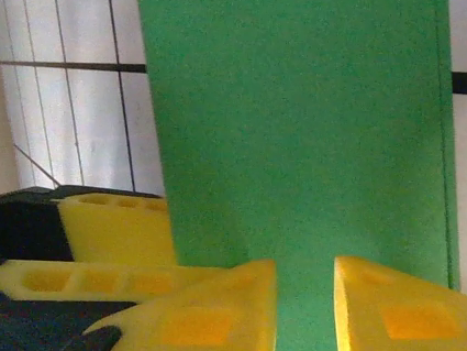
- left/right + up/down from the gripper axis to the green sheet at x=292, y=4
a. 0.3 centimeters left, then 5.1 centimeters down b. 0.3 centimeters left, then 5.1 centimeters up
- b.
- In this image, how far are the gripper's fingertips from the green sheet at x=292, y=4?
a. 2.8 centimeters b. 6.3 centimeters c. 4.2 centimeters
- b.
